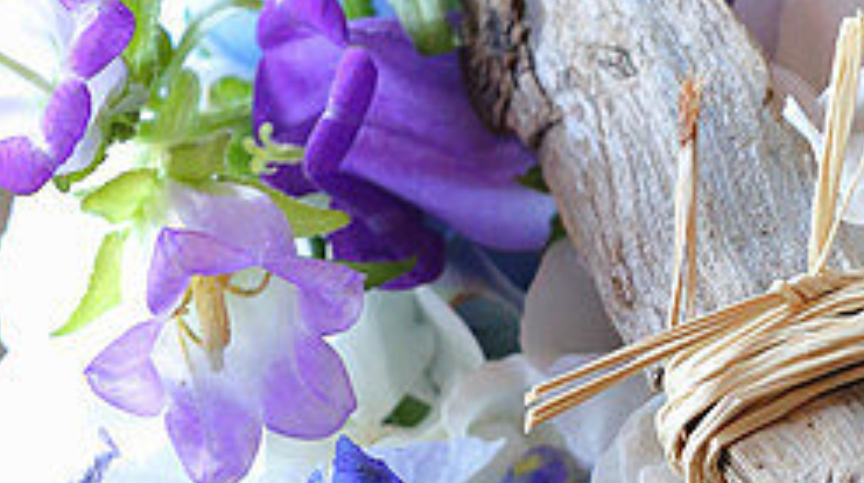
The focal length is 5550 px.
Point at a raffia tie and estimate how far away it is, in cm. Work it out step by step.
Position in the image: (764, 323)
Edge pixels: (662, 449), (862, 29)
Apparent size = √((862 − 662)² + (449 − 29)²) = 465 px
True size ≈ 4.2 cm
Depth = focal length × true size / apparent size = 5550 × 4.2 / 465 = 50.1 cm
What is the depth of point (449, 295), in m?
0.580
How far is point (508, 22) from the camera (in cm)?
56.7
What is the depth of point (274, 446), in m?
0.558
